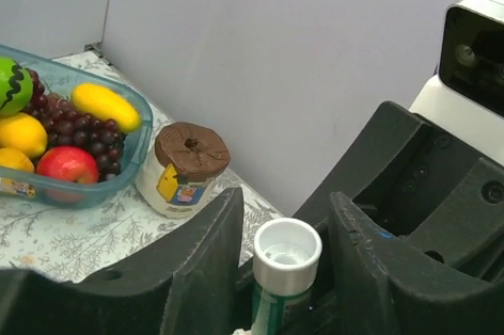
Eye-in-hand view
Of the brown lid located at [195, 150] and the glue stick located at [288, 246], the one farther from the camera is the brown lid.
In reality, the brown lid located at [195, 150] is 11.2 cm wide.
